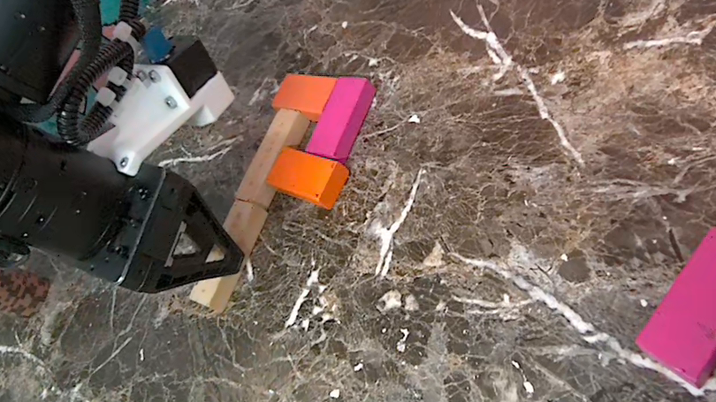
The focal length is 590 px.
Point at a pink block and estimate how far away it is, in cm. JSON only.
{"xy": [713, 295], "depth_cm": 25.4}
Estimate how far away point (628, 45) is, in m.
0.35
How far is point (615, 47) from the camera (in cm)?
34.9
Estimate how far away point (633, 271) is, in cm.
29.0
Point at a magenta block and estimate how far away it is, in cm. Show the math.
Pixel: (354, 93)
Endpoints: (325, 157), (359, 78)
Size in the image = √((359 − 325)² + (157 − 78)²) = 86 px
Actual size ≈ 5.9 cm
Depth = focal length × actual size / size in the image = 590 × 5.9 / 86 = 40.5 cm
